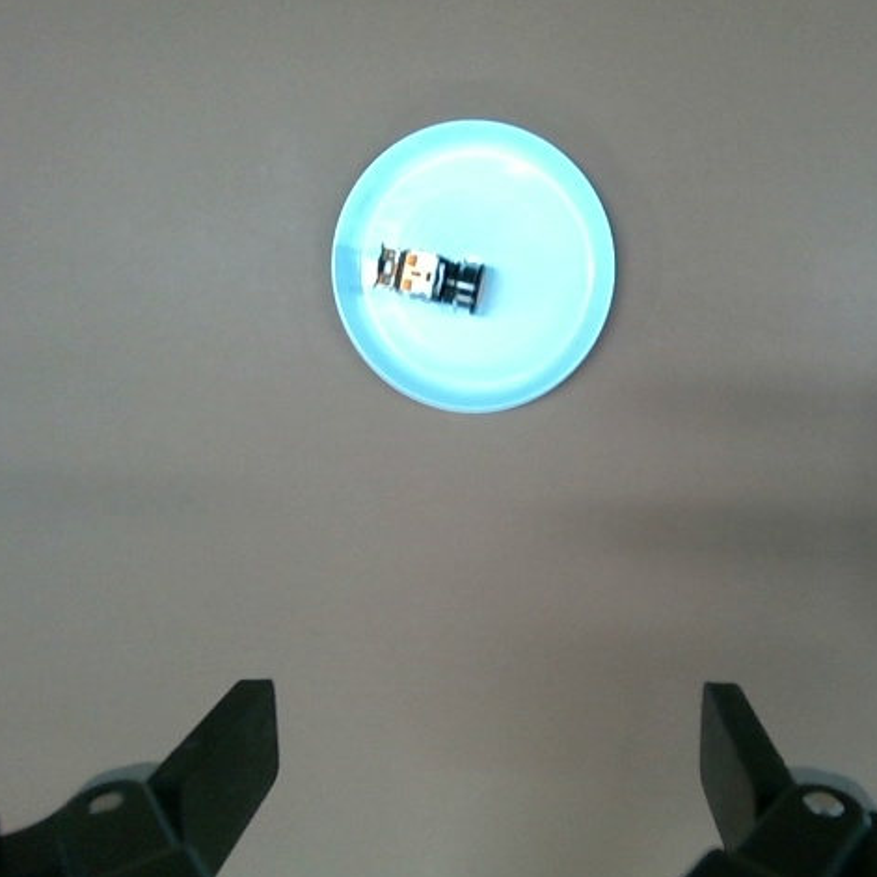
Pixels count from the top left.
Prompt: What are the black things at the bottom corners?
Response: Gripper fingers

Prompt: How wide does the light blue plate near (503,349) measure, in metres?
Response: around 0.185 meters

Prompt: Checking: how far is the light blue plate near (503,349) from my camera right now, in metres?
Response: around 0.489 meters

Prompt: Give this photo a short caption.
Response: Small component on a blue plate

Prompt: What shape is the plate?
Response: The plate is round.

